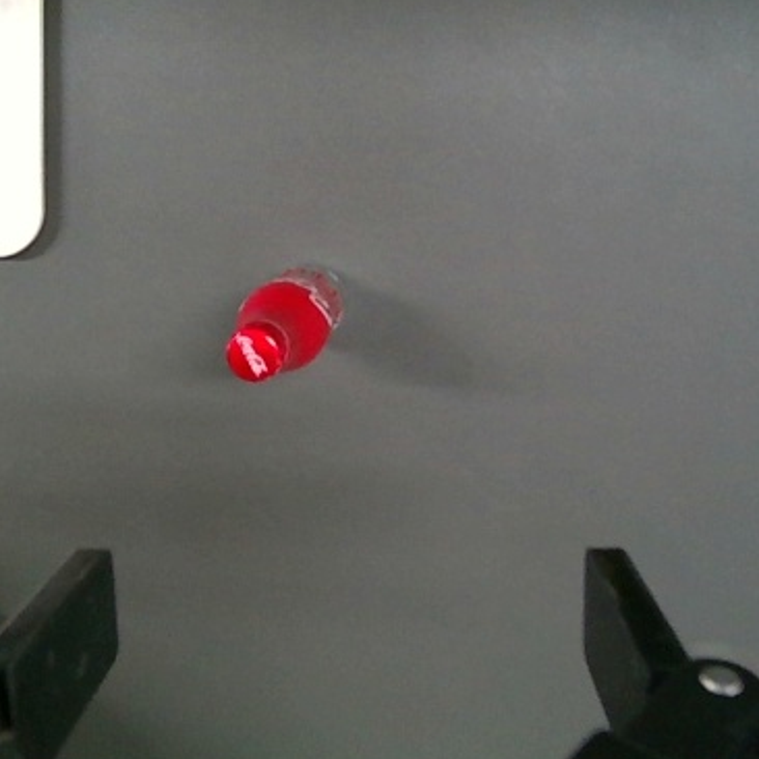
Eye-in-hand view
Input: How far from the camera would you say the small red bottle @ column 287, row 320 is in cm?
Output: about 42.1 cm
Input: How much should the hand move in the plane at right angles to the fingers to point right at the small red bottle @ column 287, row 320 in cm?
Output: 4.6 cm to the left and 0.2 cm up
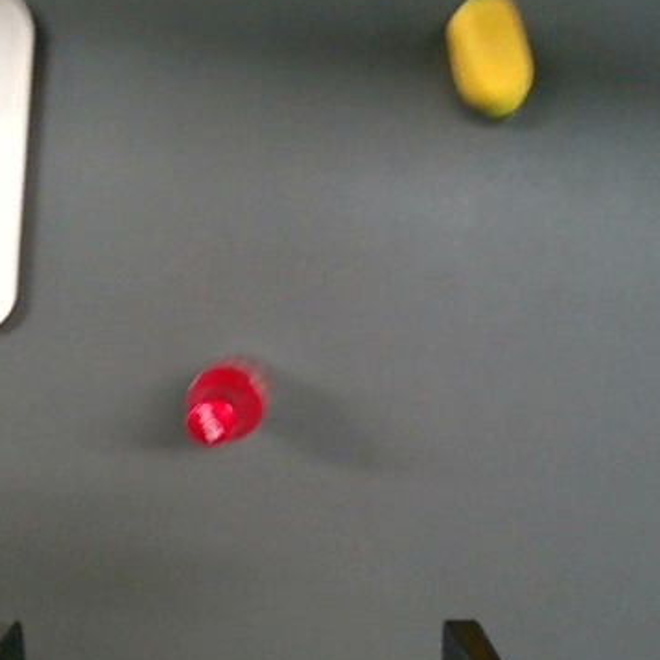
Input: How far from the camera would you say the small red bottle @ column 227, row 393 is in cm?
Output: about 43.3 cm
